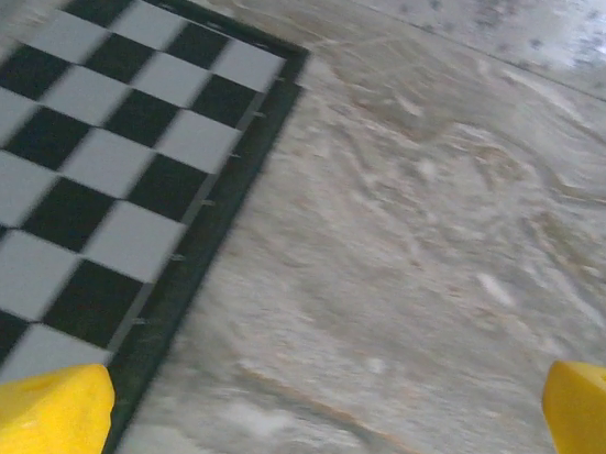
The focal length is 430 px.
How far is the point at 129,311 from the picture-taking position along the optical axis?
0.231 m

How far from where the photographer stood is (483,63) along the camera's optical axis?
0.438 meters

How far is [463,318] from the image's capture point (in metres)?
0.306

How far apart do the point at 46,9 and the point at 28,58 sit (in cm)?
10.9

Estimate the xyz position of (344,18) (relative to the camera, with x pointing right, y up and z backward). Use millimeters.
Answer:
(42, 211, -433)

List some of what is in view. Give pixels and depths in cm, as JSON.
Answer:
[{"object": "checkerboard mat", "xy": [106, 184], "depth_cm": 26.2}]

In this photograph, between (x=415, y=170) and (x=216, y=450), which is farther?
(x=415, y=170)

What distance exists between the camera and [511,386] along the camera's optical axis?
0.289m

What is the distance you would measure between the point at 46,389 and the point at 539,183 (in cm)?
40.1

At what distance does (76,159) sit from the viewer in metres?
0.266

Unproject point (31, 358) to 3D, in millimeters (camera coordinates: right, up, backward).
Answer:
(-132, -64, -213)

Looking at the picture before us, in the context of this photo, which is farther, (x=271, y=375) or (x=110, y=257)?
(x=271, y=375)

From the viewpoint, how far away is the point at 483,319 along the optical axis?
308mm

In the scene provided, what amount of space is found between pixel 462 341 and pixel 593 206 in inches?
7.71

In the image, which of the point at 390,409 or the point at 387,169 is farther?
the point at 387,169

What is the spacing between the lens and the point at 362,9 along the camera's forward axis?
0.444 m

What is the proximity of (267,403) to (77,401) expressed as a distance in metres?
0.192

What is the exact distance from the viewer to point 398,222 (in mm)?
334
